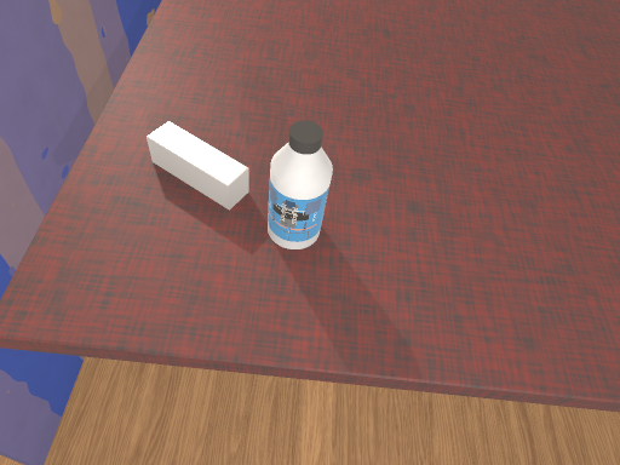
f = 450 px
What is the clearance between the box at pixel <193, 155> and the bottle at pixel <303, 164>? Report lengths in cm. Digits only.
4.2

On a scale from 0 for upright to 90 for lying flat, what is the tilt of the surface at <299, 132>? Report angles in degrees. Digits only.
89

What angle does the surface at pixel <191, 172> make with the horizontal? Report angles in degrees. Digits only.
89

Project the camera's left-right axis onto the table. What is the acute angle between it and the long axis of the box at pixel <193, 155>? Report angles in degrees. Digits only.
34

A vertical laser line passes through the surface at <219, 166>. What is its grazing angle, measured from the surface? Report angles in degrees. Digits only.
90

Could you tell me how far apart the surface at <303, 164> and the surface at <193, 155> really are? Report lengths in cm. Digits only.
16.0

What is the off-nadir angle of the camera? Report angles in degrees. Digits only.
37

